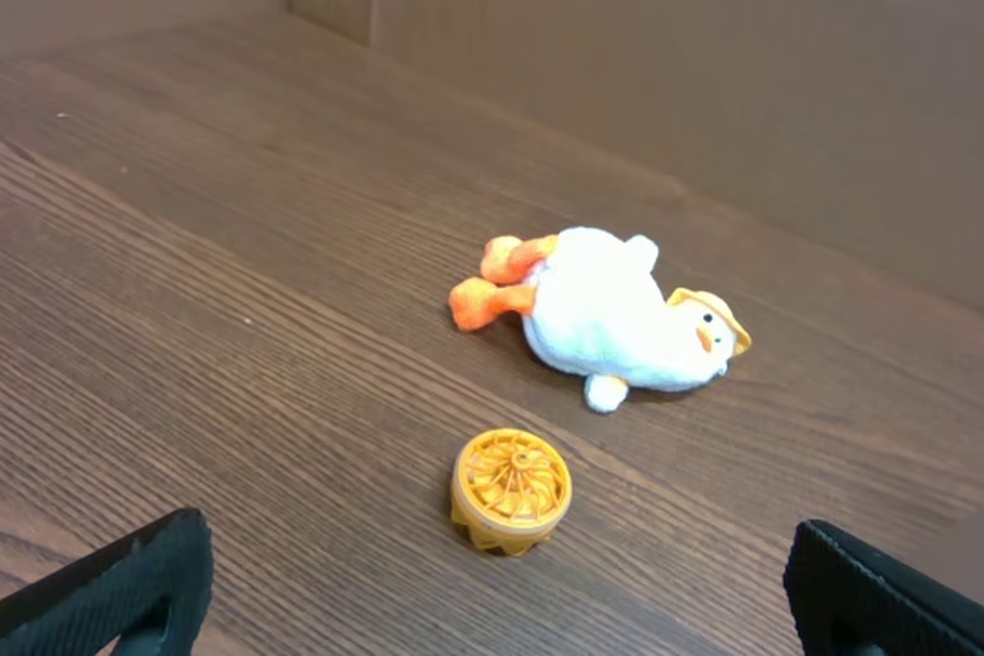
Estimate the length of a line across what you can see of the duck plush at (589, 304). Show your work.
Physical size: about 15.2 cm
Edge pixels: (488, 244), (711, 378)
Apparent size = sqrt((711 - 488)^2 + (378 - 244)^2) = 260 px
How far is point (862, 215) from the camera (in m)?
0.540
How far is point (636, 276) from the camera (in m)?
0.320
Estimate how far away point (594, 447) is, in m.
0.309
